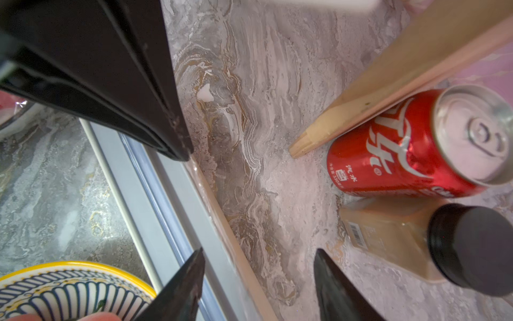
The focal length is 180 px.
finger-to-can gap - 108 millimeters
